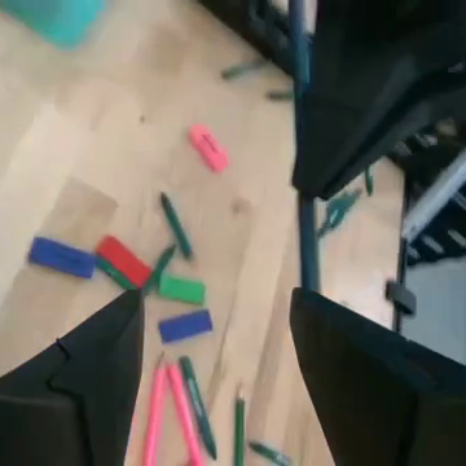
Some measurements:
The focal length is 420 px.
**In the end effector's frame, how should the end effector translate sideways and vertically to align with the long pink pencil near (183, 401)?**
Move 1.0 centimeters to the left and 19.5 centimeters down.

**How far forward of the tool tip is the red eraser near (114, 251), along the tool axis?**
23.3 centimeters in the pointing direction.

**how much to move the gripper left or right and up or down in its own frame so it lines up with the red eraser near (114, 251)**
To line the gripper up with the red eraser near (114, 251) in its own frame, it should move 6.8 centimeters to the left and 7.8 centimeters down.

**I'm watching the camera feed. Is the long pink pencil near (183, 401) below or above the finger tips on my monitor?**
The long pink pencil near (183, 401) appears below the finger tips in the 2D image.

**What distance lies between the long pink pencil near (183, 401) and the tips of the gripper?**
27.0 centimeters away.

